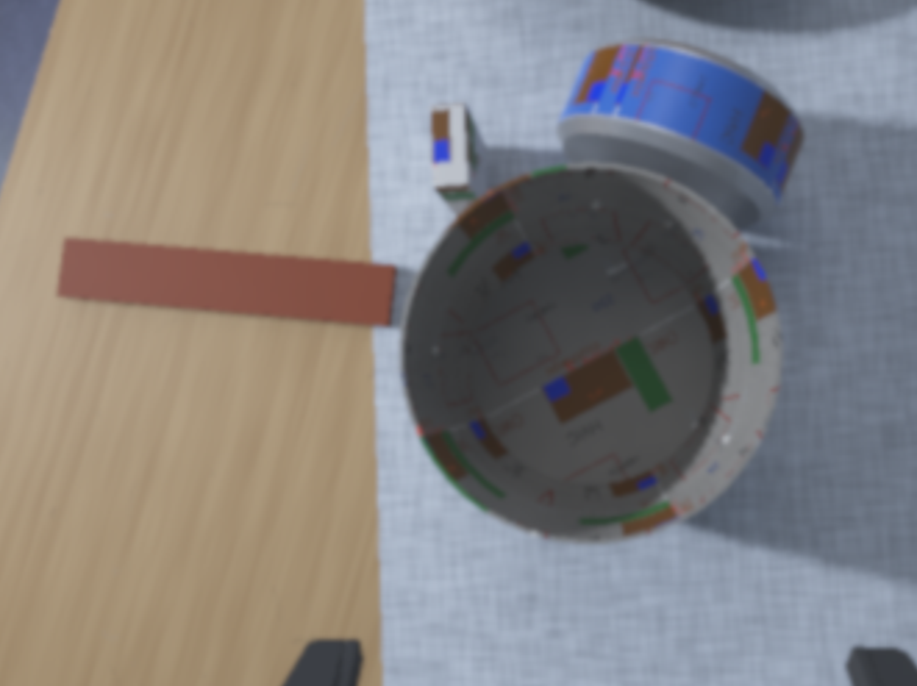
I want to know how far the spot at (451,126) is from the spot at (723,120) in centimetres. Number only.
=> 10.0
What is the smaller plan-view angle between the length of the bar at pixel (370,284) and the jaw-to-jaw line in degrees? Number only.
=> 5
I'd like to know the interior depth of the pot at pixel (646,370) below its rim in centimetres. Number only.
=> 8.2
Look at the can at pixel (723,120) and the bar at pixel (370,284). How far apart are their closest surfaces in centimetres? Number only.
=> 8.7
